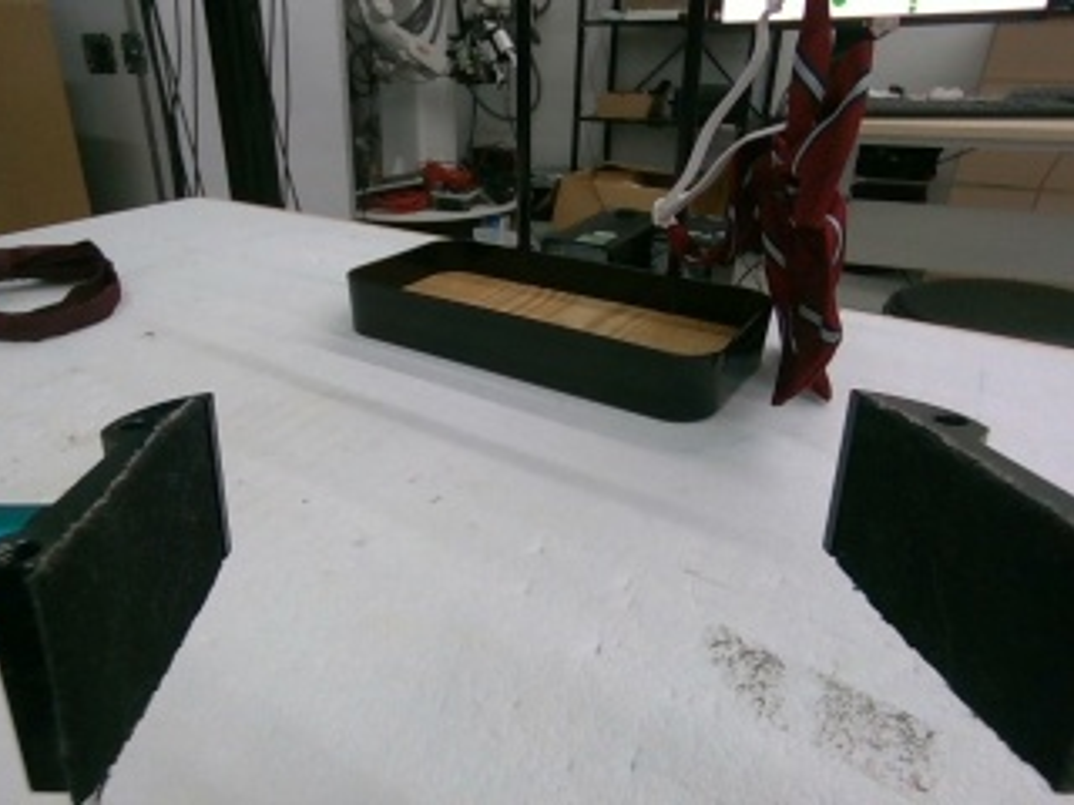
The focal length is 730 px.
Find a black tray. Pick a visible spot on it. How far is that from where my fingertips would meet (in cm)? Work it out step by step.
Where the fingertips would meet: pixel (507, 444), depth: about 11.2 cm
Black tray: pixel (545, 347), depth: about 31.7 cm
Ahead = object depth - fingertip depth = 31.7 - 11.2 = 20.5 cm
Right of the fingertips: about 3.3 cm
Down from the fingertips: about -3.0 cm
Distance = sqrt(ahead^2 + right^2 + down^2) = sqrt(20.5^2 + 3.3^2 + (-3.0)^2) = 21.0 cm
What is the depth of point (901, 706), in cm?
17.0
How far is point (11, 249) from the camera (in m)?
0.453
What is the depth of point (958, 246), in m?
1.616
